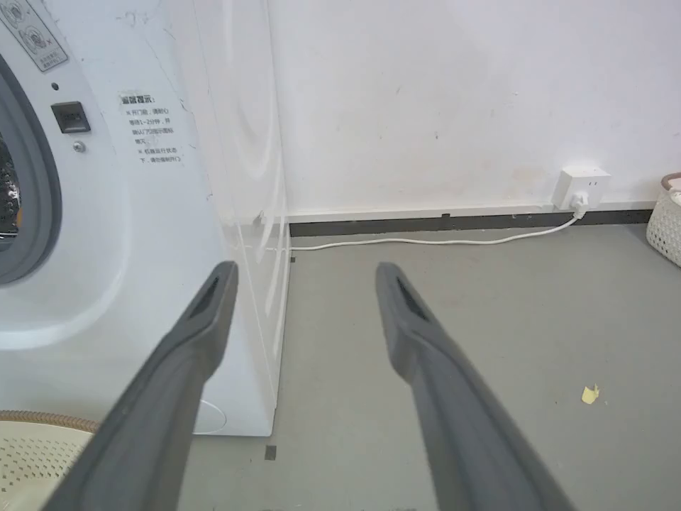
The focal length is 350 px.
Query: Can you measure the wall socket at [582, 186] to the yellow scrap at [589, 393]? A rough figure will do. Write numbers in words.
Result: forty-nine centimetres
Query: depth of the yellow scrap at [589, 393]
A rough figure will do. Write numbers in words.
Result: fifty-nine centimetres
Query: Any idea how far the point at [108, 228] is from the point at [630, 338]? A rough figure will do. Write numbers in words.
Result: eighty-five centimetres
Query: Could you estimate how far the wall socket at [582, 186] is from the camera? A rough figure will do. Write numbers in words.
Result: eighty-six centimetres
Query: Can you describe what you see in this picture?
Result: Your two grey gripper fingers reach over a grey floor beside a white front-loading machine, with a small yellow scrap on the floor, a cord plugged into a wall socket, and parts of two baskets at the edges.
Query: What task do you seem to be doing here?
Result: It isn't certain, but I may be about to pick up the small yellow scrap from the floor.
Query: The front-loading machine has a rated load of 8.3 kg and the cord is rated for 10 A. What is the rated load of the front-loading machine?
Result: The machine's rated load is 8.3 kg.
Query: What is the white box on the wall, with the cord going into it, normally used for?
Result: Supplying electrical power
